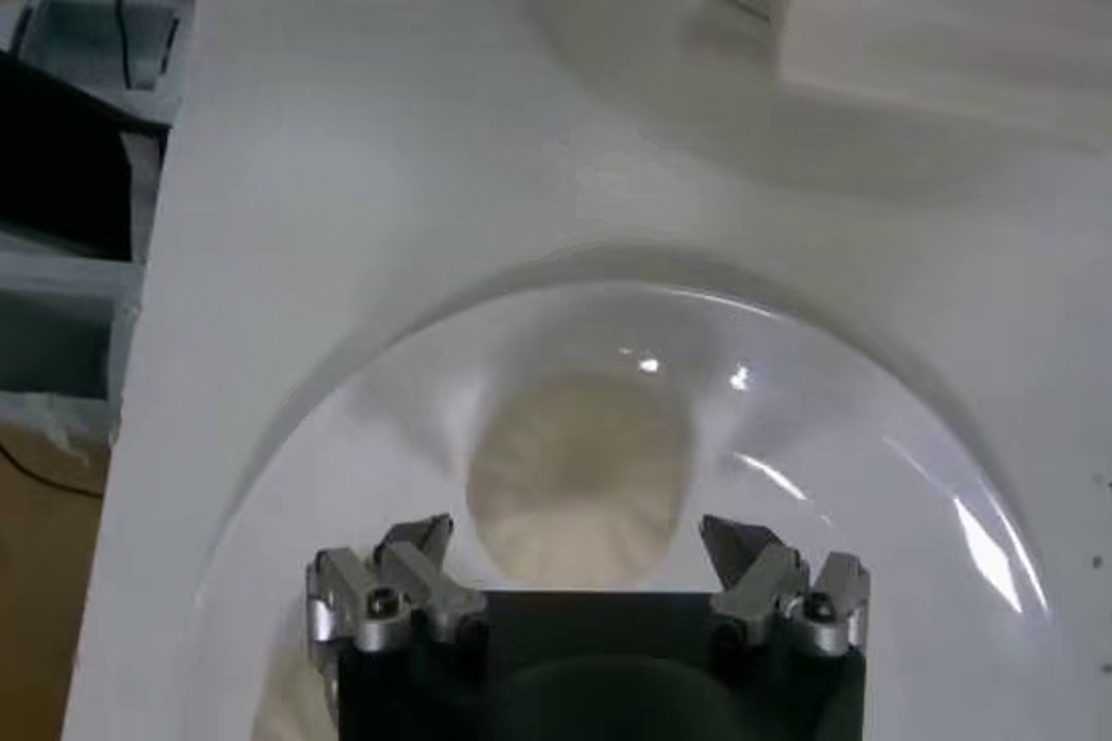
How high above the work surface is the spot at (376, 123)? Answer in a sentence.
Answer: It's 0.0 cm up.
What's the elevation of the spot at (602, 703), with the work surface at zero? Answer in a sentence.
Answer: Its height is 16.0 cm.
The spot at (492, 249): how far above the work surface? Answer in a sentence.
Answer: It's 0.0 cm up.
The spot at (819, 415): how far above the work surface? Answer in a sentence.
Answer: It's 1.7 cm up.
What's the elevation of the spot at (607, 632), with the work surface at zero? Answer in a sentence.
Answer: It's 13.8 cm up.
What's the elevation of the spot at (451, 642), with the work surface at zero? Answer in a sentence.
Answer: It's 14.3 cm up.
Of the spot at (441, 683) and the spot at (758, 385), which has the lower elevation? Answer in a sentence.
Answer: It's the spot at (758, 385).
